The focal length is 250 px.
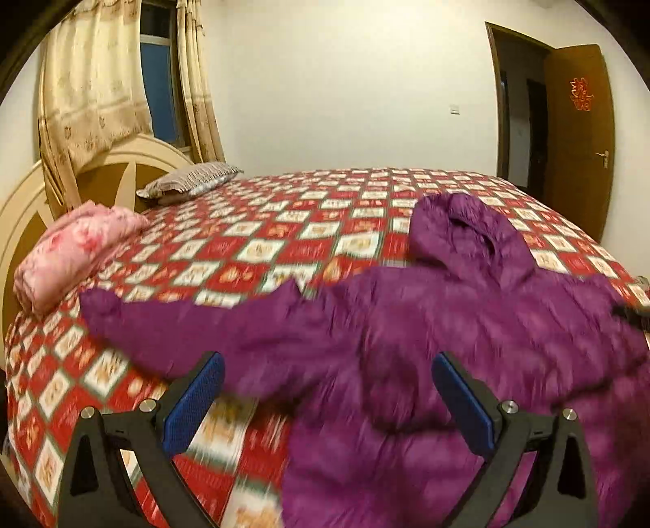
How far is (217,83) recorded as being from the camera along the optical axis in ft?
4.84

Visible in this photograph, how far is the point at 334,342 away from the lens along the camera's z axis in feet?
0.68

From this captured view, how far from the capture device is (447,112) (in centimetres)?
158.5

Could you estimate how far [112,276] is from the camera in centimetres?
47.4

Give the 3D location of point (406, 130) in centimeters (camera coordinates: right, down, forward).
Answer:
(64.9, -125.8, 174.0)

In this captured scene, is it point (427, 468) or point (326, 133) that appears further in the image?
point (326, 133)

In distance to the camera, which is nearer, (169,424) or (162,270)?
(169,424)

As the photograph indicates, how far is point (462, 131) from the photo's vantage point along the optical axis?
1.66 meters

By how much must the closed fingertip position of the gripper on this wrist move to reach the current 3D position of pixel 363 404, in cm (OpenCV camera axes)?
(2.6, 5.6, 4.0)

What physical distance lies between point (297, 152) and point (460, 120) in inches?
57.33

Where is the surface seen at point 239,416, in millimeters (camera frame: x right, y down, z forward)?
(-80, 120, 193)

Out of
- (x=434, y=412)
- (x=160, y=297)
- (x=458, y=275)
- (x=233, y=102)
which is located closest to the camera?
(x=434, y=412)

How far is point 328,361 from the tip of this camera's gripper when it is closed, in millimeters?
67

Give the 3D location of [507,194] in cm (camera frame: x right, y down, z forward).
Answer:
(65.5, -31.9, 70.8)

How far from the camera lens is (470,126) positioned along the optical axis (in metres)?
1.61

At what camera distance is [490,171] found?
1.79 meters

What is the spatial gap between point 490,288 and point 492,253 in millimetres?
105

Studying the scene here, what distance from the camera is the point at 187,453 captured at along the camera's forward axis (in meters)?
0.16

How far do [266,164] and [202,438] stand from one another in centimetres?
223.7

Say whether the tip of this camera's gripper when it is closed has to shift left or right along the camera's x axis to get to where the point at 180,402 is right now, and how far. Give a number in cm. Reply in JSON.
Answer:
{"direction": "left", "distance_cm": 5.2}

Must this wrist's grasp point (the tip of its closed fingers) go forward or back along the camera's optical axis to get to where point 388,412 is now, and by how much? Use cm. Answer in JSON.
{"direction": "forward", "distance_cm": 3.1}

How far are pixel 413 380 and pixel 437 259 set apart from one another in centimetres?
20.3

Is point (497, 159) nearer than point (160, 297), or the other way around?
point (160, 297)

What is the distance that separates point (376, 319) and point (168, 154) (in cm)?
168.0

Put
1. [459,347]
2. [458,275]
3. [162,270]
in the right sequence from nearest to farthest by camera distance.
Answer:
[459,347], [458,275], [162,270]

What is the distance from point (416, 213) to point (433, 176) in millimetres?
760

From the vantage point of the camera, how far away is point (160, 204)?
1.13 metres
